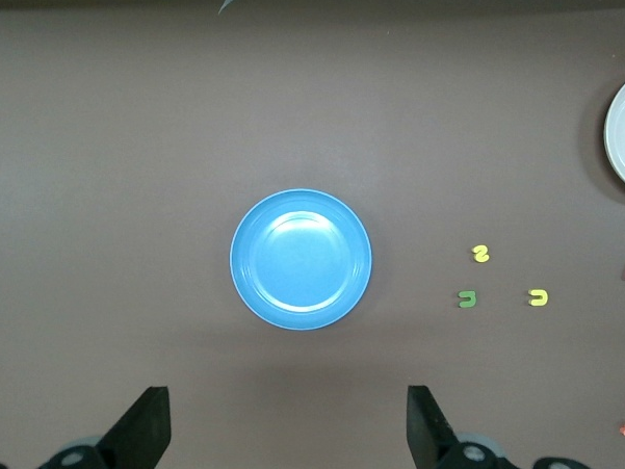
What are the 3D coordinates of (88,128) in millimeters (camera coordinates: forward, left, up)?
(593, 328, 156)

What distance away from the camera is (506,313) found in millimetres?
581

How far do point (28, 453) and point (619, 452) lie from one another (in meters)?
0.872

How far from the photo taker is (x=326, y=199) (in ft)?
1.862

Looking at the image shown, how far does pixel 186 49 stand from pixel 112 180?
22.0cm

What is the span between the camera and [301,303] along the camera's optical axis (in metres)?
0.580

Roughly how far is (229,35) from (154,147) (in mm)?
195

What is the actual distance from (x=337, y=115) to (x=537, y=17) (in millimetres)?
322

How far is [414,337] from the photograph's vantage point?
0.583 metres

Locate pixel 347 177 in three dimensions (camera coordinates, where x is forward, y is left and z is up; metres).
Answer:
(0.586, -0.051, 0.083)

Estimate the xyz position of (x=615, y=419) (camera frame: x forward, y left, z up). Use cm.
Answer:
(57.8, -44.3, -27.1)

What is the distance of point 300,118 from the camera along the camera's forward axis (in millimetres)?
587

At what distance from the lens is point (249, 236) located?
575 mm

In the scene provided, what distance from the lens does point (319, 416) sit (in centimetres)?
58.5

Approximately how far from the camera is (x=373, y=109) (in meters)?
0.586

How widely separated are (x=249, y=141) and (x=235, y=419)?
1.338 feet

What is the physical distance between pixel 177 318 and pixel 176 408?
13.3 centimetres

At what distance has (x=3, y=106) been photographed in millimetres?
595
